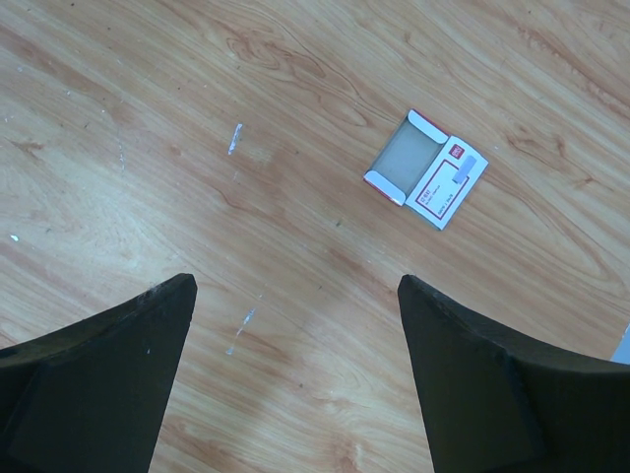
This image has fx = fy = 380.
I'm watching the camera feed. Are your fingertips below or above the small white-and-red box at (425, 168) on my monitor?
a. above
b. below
b.
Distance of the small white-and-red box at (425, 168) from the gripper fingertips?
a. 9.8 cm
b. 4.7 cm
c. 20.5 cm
c.
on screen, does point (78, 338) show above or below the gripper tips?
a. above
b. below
b.
